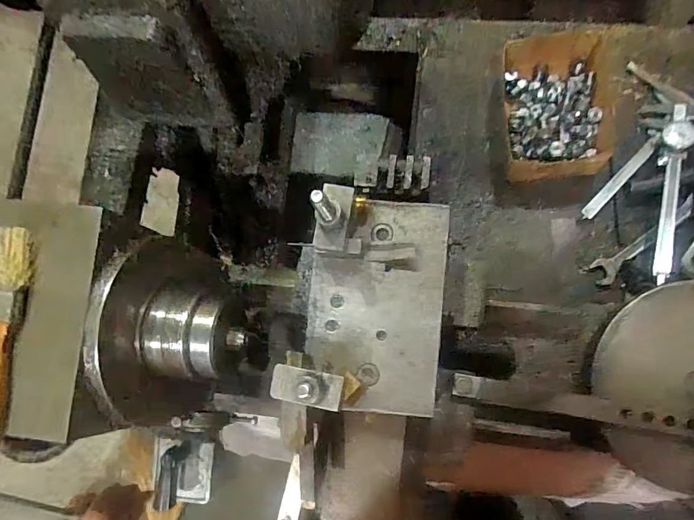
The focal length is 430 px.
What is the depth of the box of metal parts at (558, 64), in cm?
54.1
